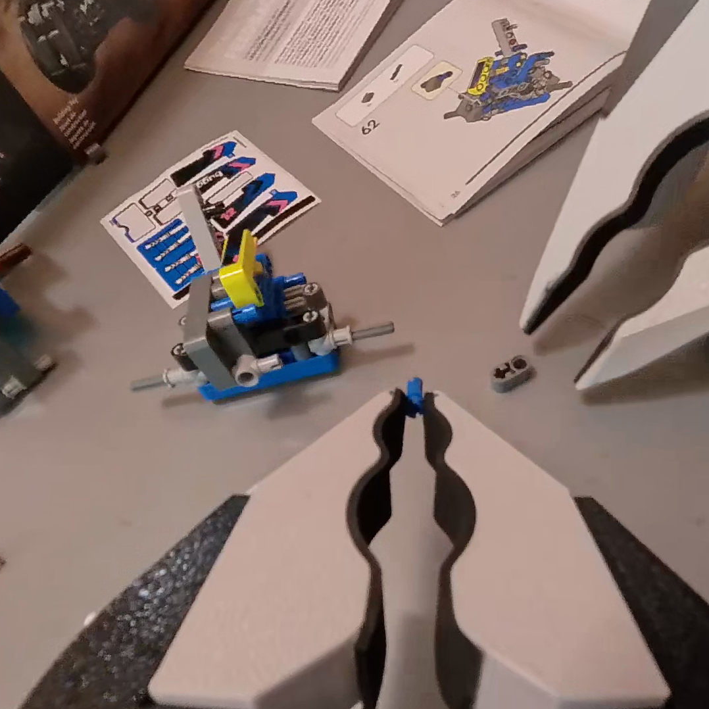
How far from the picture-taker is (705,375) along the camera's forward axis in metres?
0.174

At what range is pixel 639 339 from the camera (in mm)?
151

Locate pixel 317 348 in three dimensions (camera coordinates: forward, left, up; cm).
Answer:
(20.0, 1.2, -0.1)

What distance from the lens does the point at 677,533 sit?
0.482ft

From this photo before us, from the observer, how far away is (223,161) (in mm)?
300

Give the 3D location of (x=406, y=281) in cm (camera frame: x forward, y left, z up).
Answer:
(22.9, -2.3, 2.7)

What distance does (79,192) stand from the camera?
0.315 meters

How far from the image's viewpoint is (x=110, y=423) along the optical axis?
0.734ft

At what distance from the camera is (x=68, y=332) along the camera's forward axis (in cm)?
25.9

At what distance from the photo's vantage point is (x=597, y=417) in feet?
0.574

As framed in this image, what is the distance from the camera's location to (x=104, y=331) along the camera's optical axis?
254mm
